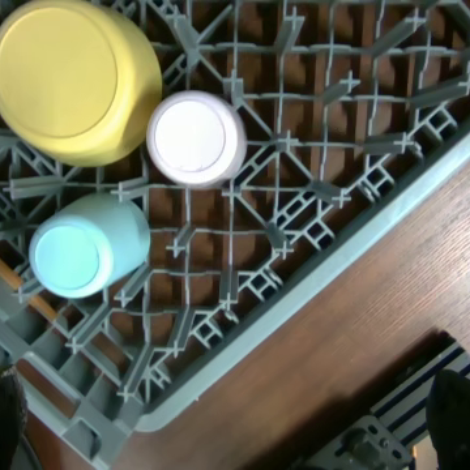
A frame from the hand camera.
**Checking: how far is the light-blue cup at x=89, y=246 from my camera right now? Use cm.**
27.8 cm.

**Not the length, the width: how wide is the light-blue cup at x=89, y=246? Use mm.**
60 mm.

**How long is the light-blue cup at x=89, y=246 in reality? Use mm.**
95 mm.

